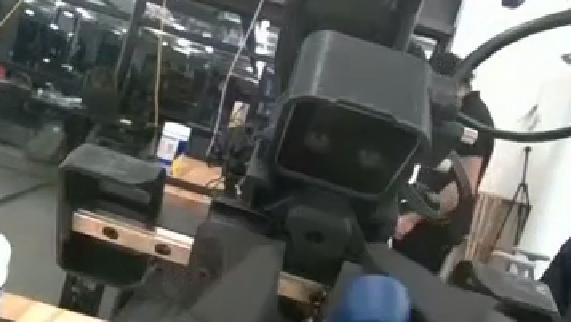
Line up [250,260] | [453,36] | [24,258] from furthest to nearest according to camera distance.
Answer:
[453,36], [24,258], [250,260]

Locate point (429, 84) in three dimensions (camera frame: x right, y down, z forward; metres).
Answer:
(0.049, -0.026, 0.177)

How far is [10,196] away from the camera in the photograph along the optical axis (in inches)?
154.82

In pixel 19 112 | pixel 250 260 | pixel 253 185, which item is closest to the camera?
pixel 250 260

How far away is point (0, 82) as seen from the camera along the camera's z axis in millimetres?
4159

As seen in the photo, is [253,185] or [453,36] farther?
[453,36]

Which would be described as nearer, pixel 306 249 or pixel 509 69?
pixel 306 249

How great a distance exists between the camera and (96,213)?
0.611 feet

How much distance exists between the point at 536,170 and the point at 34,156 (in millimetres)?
4301

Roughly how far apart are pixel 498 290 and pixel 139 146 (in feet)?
14.124

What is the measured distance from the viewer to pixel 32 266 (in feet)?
9.448

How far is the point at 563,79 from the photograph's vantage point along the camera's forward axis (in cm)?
426.3

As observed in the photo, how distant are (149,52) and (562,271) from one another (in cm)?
349.8

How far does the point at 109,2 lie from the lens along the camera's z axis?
14.486 ft

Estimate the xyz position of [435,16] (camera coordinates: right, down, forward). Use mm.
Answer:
(1411, -1354, 4905)

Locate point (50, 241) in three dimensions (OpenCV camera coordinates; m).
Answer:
(-1.529, 0.520, 3.323)

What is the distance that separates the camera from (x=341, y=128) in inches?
6.65

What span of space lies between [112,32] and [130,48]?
0.651 ft

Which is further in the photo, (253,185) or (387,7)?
(387,7)

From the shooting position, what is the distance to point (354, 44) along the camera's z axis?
17.8cm

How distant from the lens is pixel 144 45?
4447 millimetres

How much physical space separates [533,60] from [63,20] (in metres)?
4.046

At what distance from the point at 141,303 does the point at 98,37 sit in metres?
2.893
